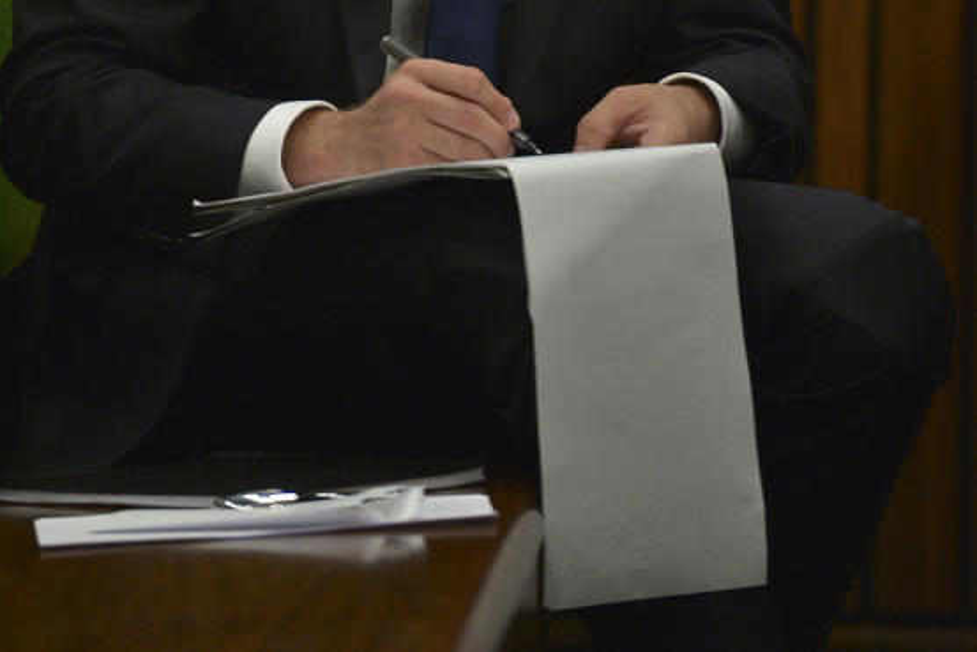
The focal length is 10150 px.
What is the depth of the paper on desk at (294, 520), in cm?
652.3
